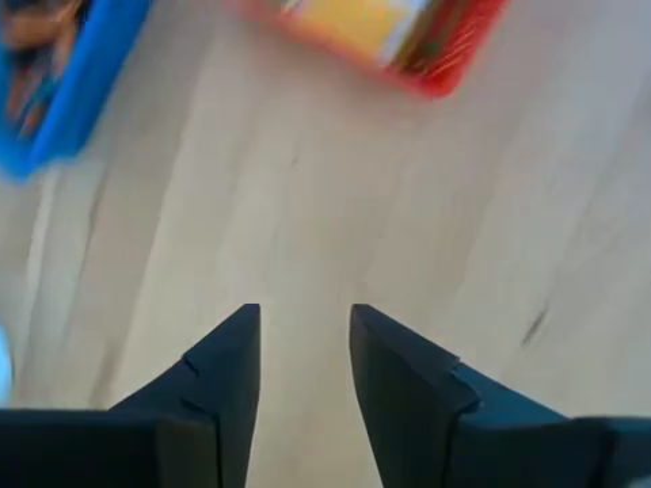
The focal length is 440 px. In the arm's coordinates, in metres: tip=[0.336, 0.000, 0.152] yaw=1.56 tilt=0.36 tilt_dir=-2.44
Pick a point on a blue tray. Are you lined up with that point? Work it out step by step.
Blue tray: pixel (25, 155)
Where the gripper would land: (345, 259)
Error right in the image: about -0.191 m
Error up in the image: about 0.064 m
Image right, in the arm's axes = (cos(yaw), sin(yaw)) = (cos(1.56), sin(1.56)) = (0.011, 1.000)
Image up, in the arm's axes = (-sin(yaw), cos(yaw)) = (-1.000, 0.011)
Move = error right * image right + error up * image up = -0.191 * (0.011, 1.000) + 0.064 * (-1.000, 0.011) = (-0.066, -0.190) m
Goal = tip + move = (0.336, 0.000) + (-0.066, -0.190) = (0.270, -0.190) m
Length of the move = sqrt((-0.066)^2 + (-0.190)^2) = 0.201 m
Lined up (within 0.02 m)? 0.201 >= 0.02, so no
